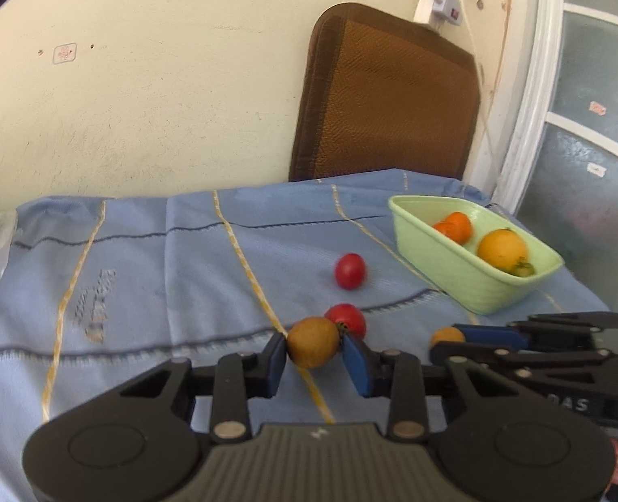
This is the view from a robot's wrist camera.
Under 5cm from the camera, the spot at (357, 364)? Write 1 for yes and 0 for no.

0

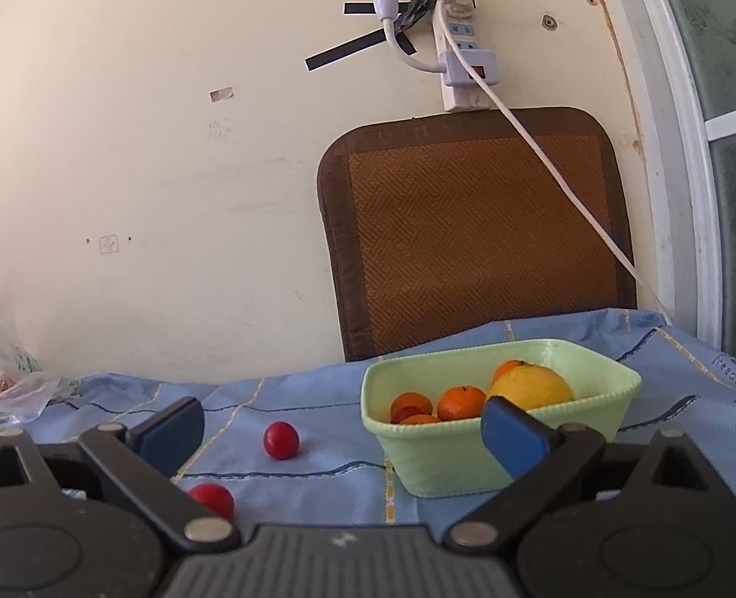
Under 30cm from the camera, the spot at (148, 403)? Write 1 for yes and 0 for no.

0

